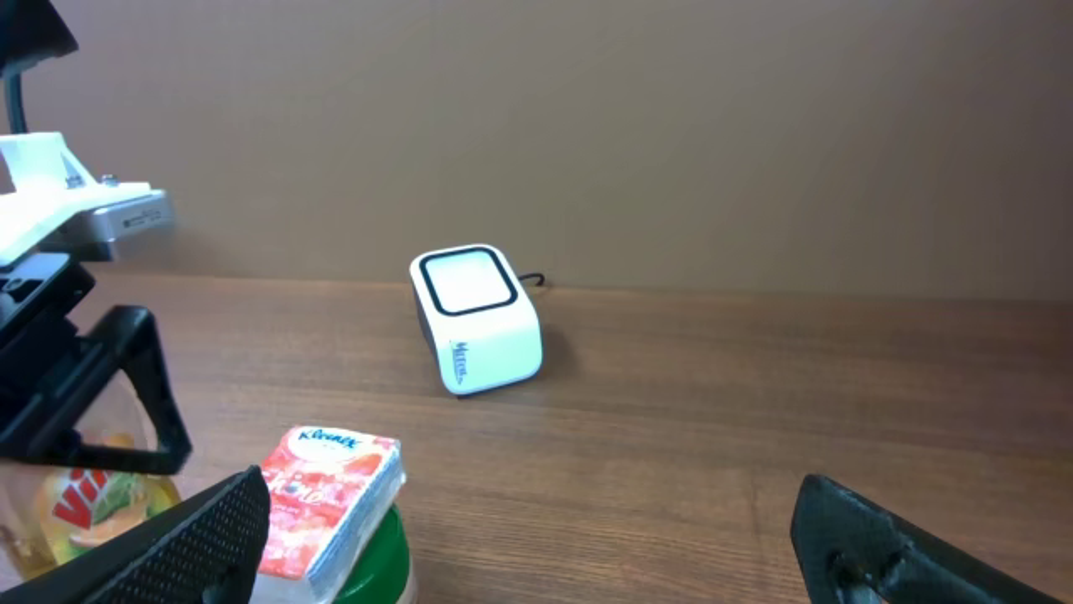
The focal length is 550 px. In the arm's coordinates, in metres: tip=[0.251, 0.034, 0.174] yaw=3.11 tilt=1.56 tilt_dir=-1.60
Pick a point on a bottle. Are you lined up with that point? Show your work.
Bottle: at (69, 505)
Spot straight below the gripper: below the image
Error right in the image ≈ -0.200 m
Error up in the image ≈ 0.099 m
Image right, in the arm's axes = (cos(yaw), sin(yaw)) = (cos(3.11), sin(3.11)) = (-1.000, 0.032)
Image up, in the arm's axes = (-sin(yaw), cos(yaw)) = (-0.032, -1.000)
Move = error right × image right + error up × image up = -0.200 × (-1.000, 0.032) + 0.099 × (-0.032, -1.000) = (0.197, -0.105) m
Target = tip + move = (0.251, 0.034) + (0.197, -0.105) = (0.448, -0.071) m
Distance to move = √(0.197² + (-0.105)²) = 0.223 m
Lined up (within 0.02 m)? 0.223 ≥ 0.02, so no
